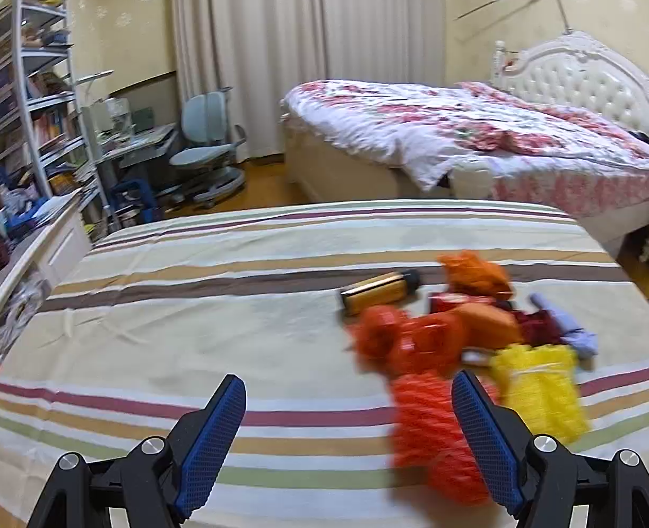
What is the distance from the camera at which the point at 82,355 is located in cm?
24.4

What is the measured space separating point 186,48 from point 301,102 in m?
1.376

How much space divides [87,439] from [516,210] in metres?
0.555

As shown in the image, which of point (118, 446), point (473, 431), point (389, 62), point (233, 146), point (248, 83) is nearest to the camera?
point (473, 431)

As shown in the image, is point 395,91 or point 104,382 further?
point 395,91

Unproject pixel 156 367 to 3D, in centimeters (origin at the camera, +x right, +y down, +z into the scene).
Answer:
(-13.8, 8.0, 23.1)

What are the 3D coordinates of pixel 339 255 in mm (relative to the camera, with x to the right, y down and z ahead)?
(15, -9, 338)

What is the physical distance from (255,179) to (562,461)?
104.12 inches

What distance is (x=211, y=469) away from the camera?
74 millimetres

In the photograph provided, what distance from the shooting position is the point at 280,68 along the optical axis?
2394 mm

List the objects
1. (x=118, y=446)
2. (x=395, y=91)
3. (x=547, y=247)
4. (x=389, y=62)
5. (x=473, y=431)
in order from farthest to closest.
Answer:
(x=389, y=62) > (x=395, y=91) > (x=547, y=247) > (x=118, y=446) > (x=473, y=431)

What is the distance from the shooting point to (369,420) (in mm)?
181

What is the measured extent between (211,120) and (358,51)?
56.61 inches

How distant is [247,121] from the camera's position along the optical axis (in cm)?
257.6

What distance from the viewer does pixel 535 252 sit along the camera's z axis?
31.4 cm

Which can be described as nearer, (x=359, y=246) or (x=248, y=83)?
(x=359, y=246)

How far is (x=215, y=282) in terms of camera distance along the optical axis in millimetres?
320

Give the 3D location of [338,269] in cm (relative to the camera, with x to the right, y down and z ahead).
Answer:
(1.3, 0.5, 31.8)

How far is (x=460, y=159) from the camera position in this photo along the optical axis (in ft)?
1.935

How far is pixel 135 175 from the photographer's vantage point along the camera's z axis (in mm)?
2206

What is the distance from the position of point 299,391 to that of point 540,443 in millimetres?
168

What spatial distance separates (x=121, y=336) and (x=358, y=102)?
1.346 metres
